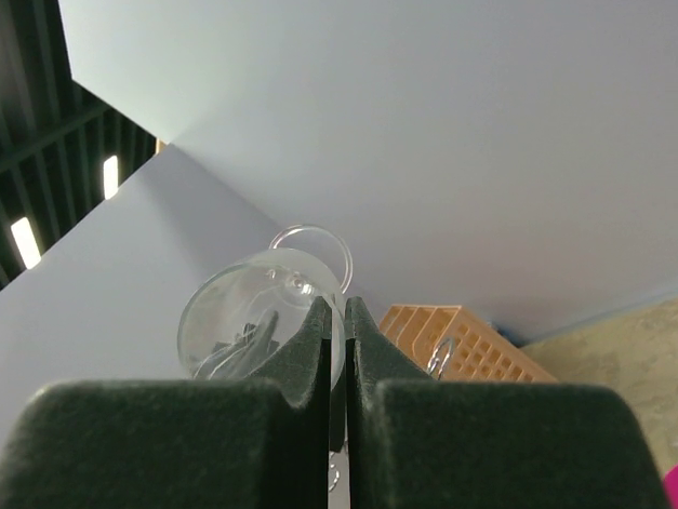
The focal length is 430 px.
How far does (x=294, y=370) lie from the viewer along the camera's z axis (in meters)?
0.085

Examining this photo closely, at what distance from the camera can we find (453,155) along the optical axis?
691mm

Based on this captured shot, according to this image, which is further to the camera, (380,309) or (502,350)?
(380,309)

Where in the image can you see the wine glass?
(246, 315)

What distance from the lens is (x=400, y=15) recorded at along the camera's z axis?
57.5 centimetres

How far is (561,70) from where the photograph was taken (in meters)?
0.534

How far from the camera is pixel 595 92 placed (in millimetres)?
533

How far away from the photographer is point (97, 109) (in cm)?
249.3

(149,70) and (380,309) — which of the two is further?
(380,309)

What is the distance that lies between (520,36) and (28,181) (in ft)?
9.075

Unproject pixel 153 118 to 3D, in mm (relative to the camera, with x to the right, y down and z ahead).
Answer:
(-433, -317, 990)

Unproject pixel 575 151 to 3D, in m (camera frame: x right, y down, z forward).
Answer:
(0.336, -0.146, 0.596)

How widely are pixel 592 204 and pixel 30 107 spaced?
8.278ft

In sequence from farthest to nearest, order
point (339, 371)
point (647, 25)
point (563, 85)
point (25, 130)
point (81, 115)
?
1. point (81, 115)
2. point (25, 130)
3. point (563, 85)
4. point (647, 25)
5. point (339, 371)

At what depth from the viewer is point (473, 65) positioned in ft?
1.897

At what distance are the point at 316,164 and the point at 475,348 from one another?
1.544ft

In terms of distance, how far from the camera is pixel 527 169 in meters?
0.649

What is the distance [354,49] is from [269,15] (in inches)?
5.77
